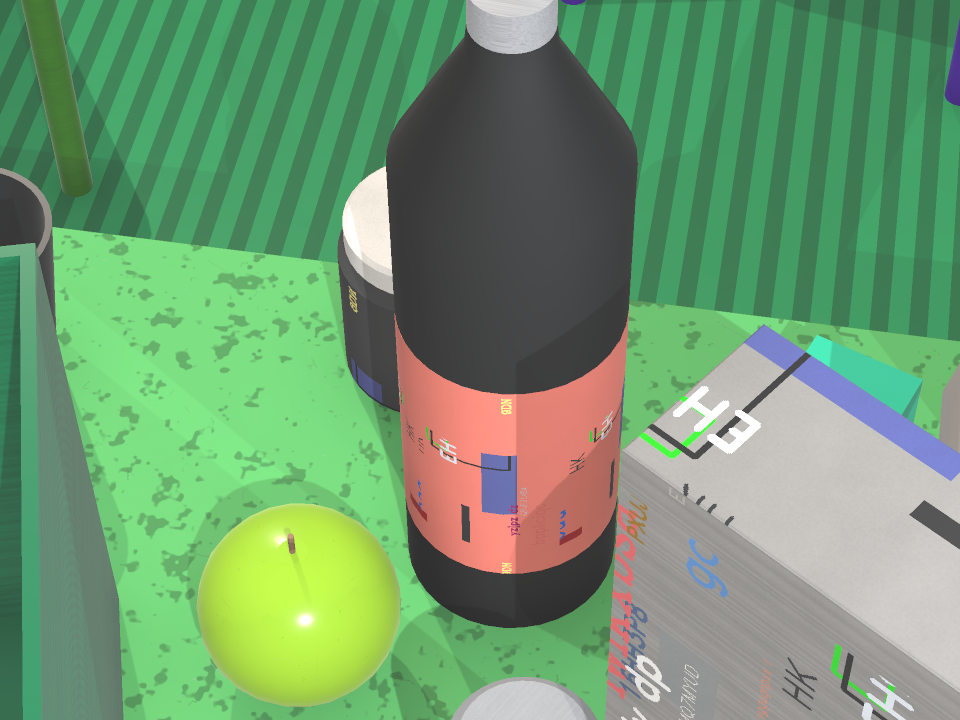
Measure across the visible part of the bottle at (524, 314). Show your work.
Actual size ≈ 8.6 cm
Opposite edges: (394, 314), (628, 314)
Apparent size = 628 - 394 = 234 px
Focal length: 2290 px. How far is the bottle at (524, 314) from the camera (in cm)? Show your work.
Distance = focal length × actual size / apparent size = 2290 × 8.6 / 234 = 84.2 cm
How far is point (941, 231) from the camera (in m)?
2.002
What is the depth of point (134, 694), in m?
0.932
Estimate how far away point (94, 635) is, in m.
0.848
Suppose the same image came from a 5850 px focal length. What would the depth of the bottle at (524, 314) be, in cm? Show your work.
Distance = focal length × actual size / apparent size = 5850 × 8.6 / 234 = 215.0 cm
